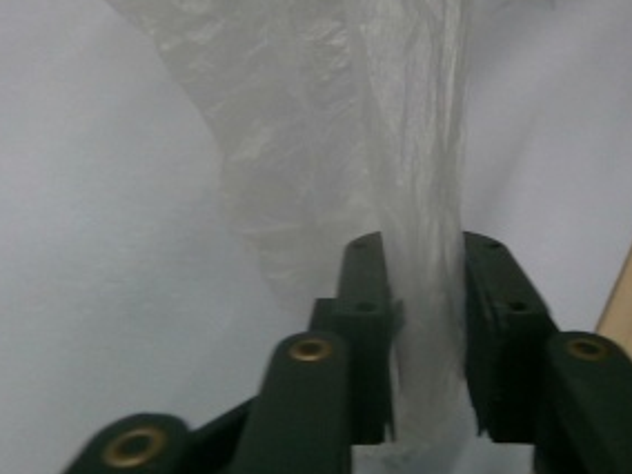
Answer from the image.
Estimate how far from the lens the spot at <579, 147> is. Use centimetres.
around 16.9 centimeters
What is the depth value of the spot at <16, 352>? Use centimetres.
around 13.1 centimeters
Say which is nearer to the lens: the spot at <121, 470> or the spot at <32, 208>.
the spot at <121, 470>
